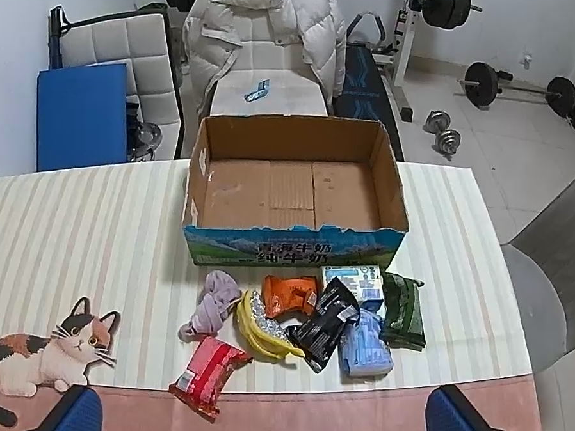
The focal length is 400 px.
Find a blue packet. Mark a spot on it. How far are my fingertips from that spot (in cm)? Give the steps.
Where the fingertips would meet: pixel (262, 375), depth ~ 13.1 cm
Blue packet: pixel (364, 346), depth ~ 53.1 cm
Ahead = object depth - fingertip depth = 53.1 - 13.1 = 40.0 cm
Right of the fingertips ~ 14.1 cm
Down from the fingertips ~ 6.8 cm
Distance = sqrt(ahead**2 + right**2 + down**2) = sqrt(40.0**2 + 14.1**2 + 6.8**2) = 43.0 cm
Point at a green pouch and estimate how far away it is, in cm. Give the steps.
Pixel: (402, 311)
Edges: (403, 347), (404, 277)
Span in the image = sqrt((404 - 403)**2 + (347 - 277)**2) = 70 px
True span ~ 10.6 cm
Depth = focal length * true span / span in the image = 400 * 10.6 / 70 = 60.6 cm
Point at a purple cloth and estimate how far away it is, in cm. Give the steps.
Pixel: (212, 307)
Edges: (196, 340), (229, 275)
Span in the image = sqrt((229 - 196)**2 + (340 - 275)**2) = 73 px
True span ~ 10.9 cm
Depth = focal length * true span / span in the image = 400 * 10.9 / 73 = 59.7 cm
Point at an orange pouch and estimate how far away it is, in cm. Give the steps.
Pixel: (292, 292)
Edges: (260, 296), (316, 298)
Span in the image = sqrt((316 - 260)**2 + (298 - 296)**2) = 56 px
True span ~ 8.3 cm
Depth = focal length * true span / span in the image = 400 * 8.3 / 56 = 59.3 cm
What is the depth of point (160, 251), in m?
0.65
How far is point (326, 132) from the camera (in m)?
0.69
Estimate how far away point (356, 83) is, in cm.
173.5
